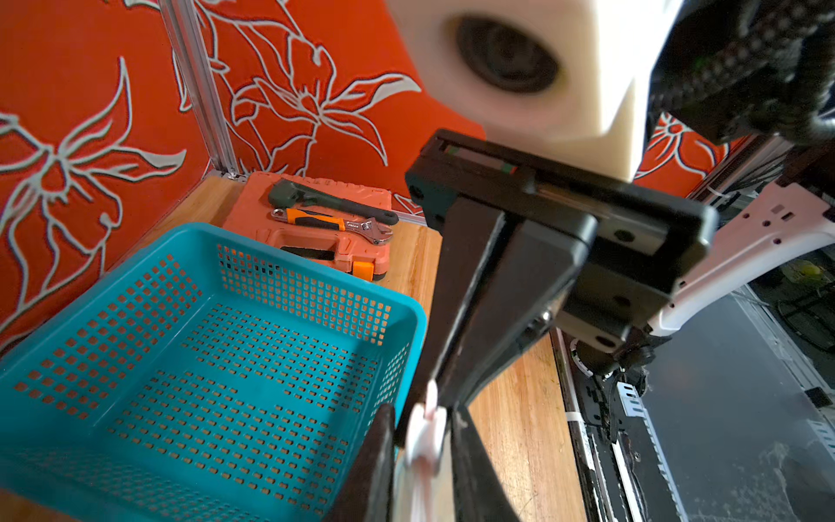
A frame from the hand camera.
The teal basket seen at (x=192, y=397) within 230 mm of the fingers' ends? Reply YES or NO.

NO

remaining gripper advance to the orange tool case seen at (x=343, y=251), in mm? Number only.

370

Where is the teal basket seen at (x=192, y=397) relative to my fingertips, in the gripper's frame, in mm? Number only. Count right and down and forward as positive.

-280, 221, 181

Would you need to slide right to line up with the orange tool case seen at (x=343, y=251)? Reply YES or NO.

NO

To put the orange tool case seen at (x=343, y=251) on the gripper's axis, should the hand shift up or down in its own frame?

down

